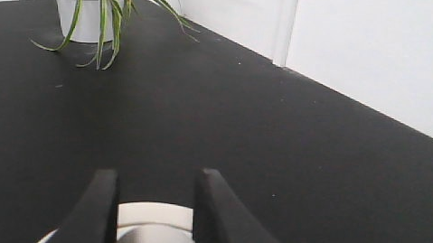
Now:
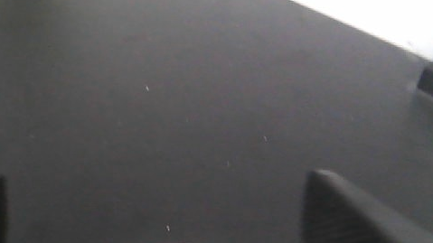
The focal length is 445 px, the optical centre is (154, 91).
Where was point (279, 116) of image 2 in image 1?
[364, 209]
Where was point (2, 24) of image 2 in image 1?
[135, 135]
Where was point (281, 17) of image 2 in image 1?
[337, 111]
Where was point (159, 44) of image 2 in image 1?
[254, 144]
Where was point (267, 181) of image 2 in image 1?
out of view
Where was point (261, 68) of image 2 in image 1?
[336, 163]
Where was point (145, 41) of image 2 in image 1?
[242, 142]
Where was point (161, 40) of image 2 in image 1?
[253, 140]
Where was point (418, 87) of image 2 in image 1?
out of view
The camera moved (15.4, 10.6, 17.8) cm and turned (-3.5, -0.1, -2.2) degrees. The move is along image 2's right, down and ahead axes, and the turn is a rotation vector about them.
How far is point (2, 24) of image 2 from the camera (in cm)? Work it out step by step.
Match in image 1: (135, 135)
Lens distortion: small
Corrected for the turn = (135, 135) rotated by (3.5, 0.1, 2.2) degrees = (135, 107)
Disparity in x = 135 − 2 = 133 px
Pixels from centre = 135 − 154 = -19 px
Depth = (focal length × move right − pixels from centre × move ahead) / disparity = (445 × 15.4 − (-19) × 17.8) / 133 = (6853 − (-338.2)) / 133 = 7191.2 / 133 = 54.1 cm
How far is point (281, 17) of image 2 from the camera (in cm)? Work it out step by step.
Match in image 1: (337, 111)
Lens distortion: small
Corrected for the turn = (337, 111) rotated by (3.5, 0.1, 2.2) degrees = (337, 91)
Disparity in y = 91 − 17 = 74 px
Pixels from centre = 91 − 91 = 0 px
Depth = (focal length × move down − pixels from centre × move ahead) / disparity = (445 × 10.6 − 0 × 17.8) / 74 = (4717 − 0) / 74 = 4717 / 74 = 63.7 cm
